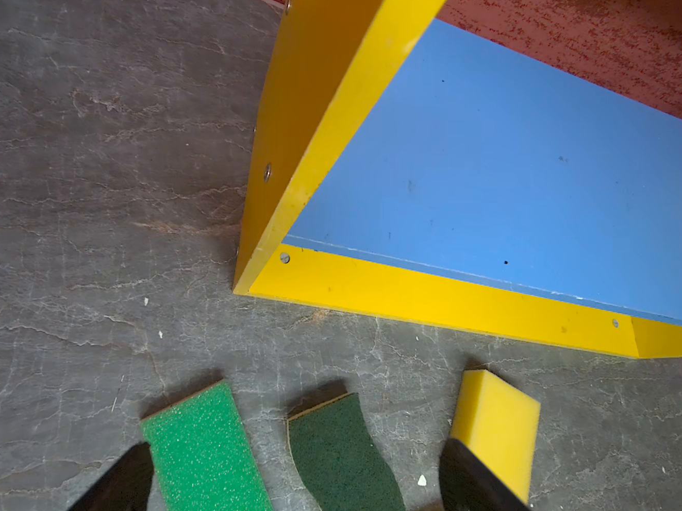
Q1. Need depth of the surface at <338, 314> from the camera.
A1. 13.5 inches.

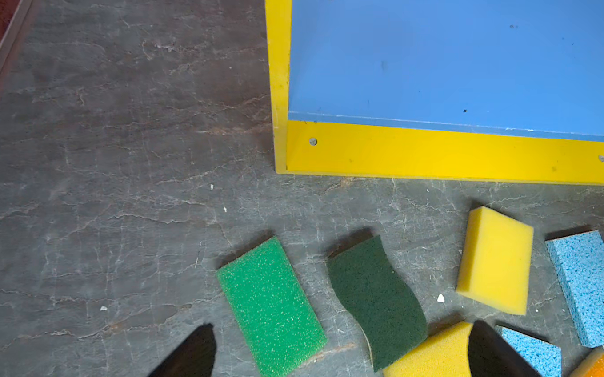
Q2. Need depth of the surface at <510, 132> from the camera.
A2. 9.5 inches.

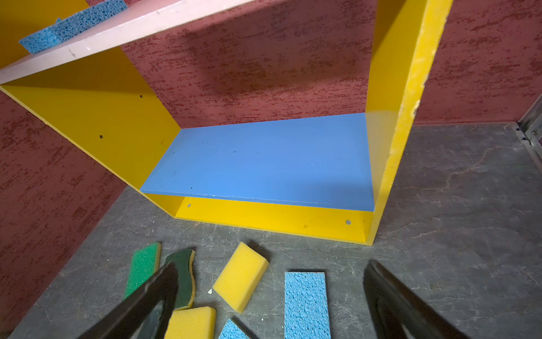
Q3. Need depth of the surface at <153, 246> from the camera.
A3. 19.3 inches.

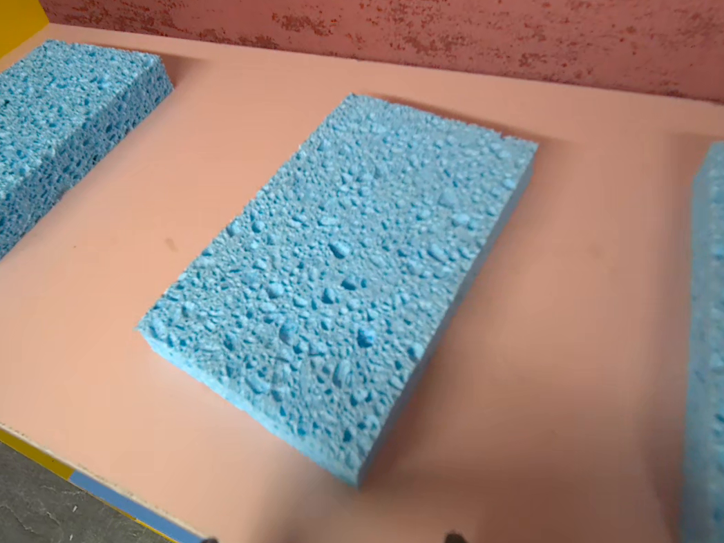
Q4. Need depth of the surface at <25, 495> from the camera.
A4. 19.9 inches.

